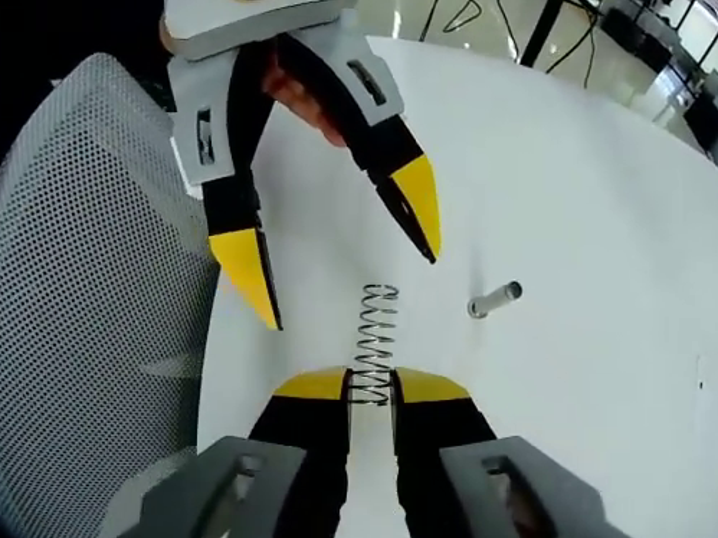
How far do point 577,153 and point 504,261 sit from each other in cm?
22.4

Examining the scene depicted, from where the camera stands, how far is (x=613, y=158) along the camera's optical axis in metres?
0.306

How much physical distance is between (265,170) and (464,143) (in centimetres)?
20.6

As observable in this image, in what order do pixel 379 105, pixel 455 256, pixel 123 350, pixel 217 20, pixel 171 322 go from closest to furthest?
pixel 217 20
pixel 379 105
pixel 123 350
pixel 171 322
pixel 455 256

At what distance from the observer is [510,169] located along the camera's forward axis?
0.284m

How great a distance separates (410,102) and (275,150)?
0.540ft

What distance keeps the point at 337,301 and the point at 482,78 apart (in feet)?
1.194

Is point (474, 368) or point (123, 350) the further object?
point (474, 368)

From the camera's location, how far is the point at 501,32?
95.5cm

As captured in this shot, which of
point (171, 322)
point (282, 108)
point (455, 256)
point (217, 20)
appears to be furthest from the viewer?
point (282, 108)

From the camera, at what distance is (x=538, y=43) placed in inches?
19.65

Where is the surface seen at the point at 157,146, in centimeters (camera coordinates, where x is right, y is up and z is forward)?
(-14.5, 8.6, 17.1)

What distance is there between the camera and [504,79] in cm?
34.3

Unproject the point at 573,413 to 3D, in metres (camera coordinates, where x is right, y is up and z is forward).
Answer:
(0.186, -0.130, 0.195)

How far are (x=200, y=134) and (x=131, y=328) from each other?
14.7 cm

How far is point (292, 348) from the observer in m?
0.208

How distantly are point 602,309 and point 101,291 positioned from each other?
0.420m

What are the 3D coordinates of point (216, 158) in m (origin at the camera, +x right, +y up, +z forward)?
(-0.057, 0.043, 0.107)

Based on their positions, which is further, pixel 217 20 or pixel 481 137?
pixel 481 137

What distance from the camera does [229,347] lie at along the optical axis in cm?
20.4

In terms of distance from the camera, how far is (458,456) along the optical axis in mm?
59

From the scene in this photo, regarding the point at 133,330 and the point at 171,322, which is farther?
the point at 171,322

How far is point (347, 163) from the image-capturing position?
0.890 ft
